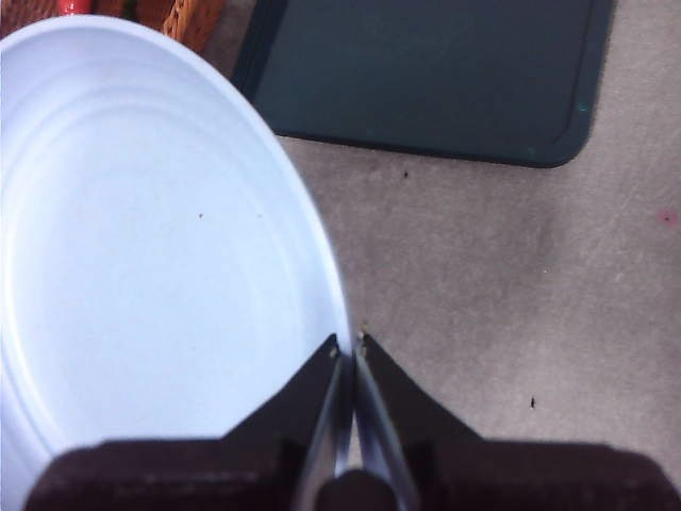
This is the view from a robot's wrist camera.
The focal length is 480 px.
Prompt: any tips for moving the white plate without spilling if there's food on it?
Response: Keep a firm grip on the rim and level the plate before putting anything on it.

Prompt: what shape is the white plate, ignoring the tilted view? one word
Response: Round

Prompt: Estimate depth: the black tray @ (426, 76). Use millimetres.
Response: 347 mm.

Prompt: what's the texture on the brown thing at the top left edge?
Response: woven, like wicker

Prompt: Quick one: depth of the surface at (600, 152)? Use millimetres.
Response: 304 mm.

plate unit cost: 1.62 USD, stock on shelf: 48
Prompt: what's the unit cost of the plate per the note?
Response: The plate's unit cost is 1.62 USD.

